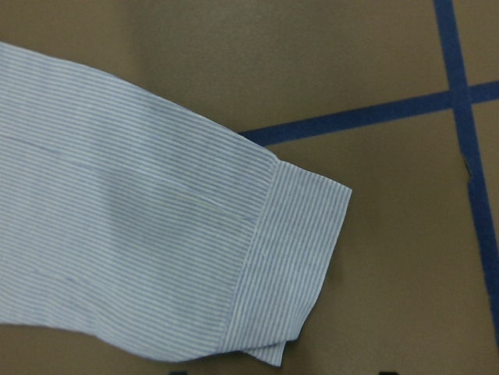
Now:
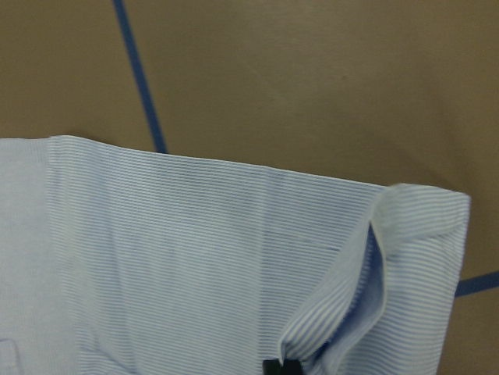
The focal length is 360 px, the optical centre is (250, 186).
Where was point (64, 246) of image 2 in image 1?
out of view
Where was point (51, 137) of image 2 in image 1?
out of view
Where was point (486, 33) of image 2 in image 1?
out of view
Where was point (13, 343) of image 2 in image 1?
out of view
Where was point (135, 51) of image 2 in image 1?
out of view
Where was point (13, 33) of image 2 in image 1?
out of view
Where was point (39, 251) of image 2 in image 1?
out of view
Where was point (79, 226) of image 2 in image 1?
out of view
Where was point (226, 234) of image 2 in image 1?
out of view
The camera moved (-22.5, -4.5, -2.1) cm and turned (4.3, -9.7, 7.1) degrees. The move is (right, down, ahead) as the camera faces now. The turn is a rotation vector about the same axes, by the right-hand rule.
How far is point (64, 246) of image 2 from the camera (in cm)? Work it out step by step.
In image 1: out of view, so can't triangulate
Depth by eye ≈ 31.0 cm
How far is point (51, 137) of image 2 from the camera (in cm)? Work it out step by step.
In image 1: out of view, so can't triangulate
Depth by eye ≈ 32.3 cm
